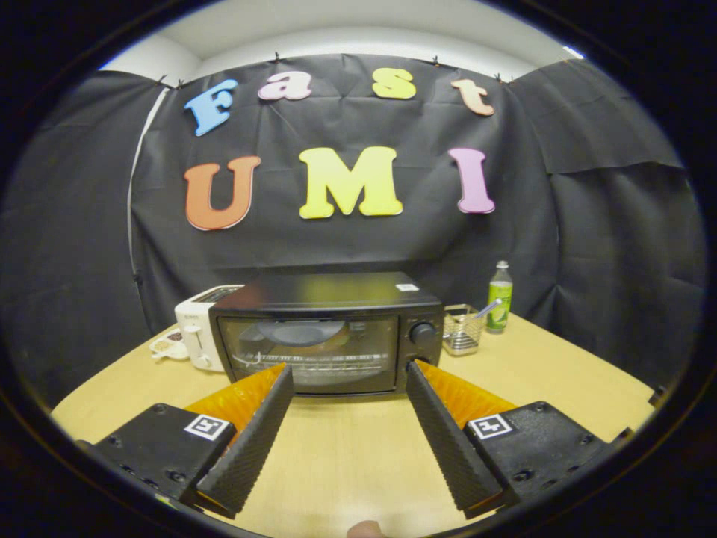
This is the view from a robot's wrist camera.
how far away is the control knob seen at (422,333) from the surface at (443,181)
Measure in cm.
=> 67.8 cm
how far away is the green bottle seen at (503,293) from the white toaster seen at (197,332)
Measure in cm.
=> 63.0 cm
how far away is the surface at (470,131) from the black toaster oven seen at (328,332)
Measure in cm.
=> 97.8 cm
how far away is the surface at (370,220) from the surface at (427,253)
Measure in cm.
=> 22.2 cm
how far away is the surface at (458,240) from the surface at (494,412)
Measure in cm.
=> 77.6 cm
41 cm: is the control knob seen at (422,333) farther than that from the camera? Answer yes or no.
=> no
